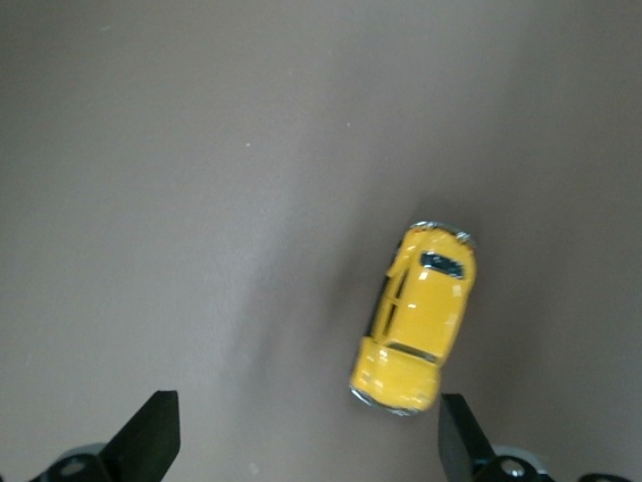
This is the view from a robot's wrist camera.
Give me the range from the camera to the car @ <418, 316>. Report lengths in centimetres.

approx. 23.4 cm

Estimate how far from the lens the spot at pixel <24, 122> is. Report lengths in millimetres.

approx. 270 mm

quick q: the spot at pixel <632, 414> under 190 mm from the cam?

no

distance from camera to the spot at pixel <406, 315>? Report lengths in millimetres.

approx. 235 mm

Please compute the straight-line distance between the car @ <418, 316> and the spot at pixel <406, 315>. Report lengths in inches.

approx. 0.3 in

